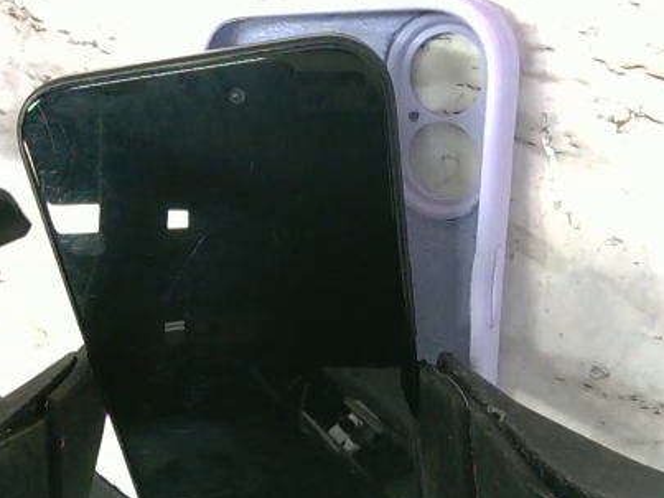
To sit at the horizontal centre of the frame, the lilac case at [455, 223] should move left.
The phone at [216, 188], compared to the lilac case at [455, 223], appears on the left side in the image.
